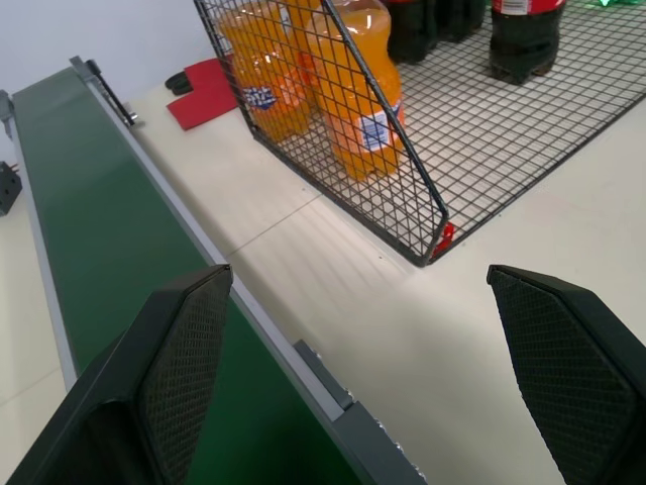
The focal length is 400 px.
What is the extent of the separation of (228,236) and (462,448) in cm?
23.3

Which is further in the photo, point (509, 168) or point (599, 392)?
point (509, 168)

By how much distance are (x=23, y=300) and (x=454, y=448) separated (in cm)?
38.2

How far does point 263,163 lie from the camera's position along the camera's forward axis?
39.6 cm

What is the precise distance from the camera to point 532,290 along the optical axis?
0.085 metres

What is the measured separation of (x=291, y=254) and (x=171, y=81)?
15.11 inches

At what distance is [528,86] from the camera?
14.81 inches

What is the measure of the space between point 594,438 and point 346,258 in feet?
0.759

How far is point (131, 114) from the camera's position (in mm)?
525

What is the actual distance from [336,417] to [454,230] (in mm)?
180

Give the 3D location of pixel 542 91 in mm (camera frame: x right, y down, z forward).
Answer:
(203, -142, 366)

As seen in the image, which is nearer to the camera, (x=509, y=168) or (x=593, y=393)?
(x=593, y=393)

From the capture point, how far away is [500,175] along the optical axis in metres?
0.309

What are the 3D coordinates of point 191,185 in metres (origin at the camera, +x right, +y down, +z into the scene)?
(-0.132, -0.059, 0.399)

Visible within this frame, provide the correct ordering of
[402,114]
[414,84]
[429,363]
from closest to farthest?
[429,363], [402,114], [414,84]

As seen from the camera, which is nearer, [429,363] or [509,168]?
[429,363]

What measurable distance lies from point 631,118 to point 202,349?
0.378 m

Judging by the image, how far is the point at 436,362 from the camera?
0.745 feet

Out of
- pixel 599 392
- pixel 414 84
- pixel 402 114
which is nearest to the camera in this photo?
pixel 599 392

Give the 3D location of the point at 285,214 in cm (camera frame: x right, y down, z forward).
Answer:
(-3.2, -2.5, 34.0)

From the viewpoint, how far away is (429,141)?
1.167 ft

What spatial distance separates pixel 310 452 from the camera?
139 mm

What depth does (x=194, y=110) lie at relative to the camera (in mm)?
491
